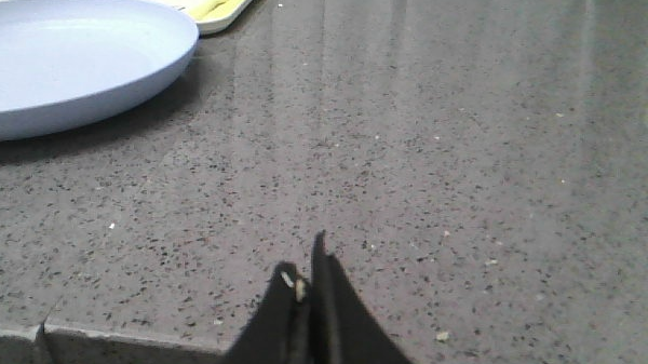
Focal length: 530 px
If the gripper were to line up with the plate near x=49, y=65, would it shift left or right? Left.
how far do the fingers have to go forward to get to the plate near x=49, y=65 29.1 centimeters.
